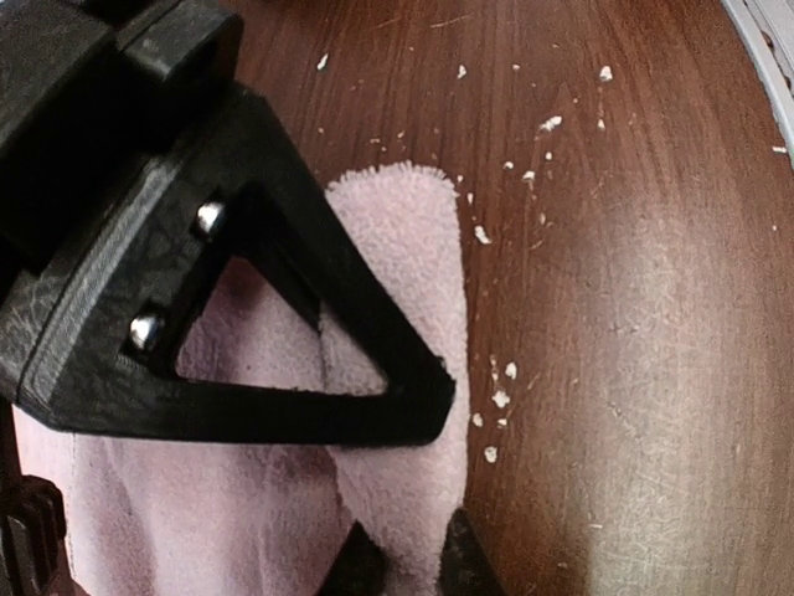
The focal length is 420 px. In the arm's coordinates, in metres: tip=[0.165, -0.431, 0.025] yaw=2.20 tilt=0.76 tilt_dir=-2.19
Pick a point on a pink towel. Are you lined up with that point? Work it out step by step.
Pink towel: at (169, 518)
Where the gripper would land if lowered straight down: (412, 527)
Offset right in the image ≈ -0.090 m
Offset up in the image ≈ -0.012 m, after correcting for the viewing angle (in raw pixels, the point is above the landing spot)
Image right, in the arm's axes = (cos(yaw), sin(yaw)) = (cos(2.20), sin(2.20)) = (-0.589, 0.808)
Image up, in the arm's axes = (-sin(yaw), cos(yaw)) = (-0.808, -0.589)
Move = offset right * image right + offset up * image up = -0.090 * (-0.589, 0.808) + (-0.012) * (-0.808, -0.589) = (0.063, -0.066) m
Target = tip + move = (0.165, -0.431) + (0.063, -0.066) = (0.228, -0.497) m
Distance to move = sqrt(0.063^2 + (-0.066)^2) = 0.091 m
Lined up (within 0.02 m)? 0.091 >= 0.02, so no
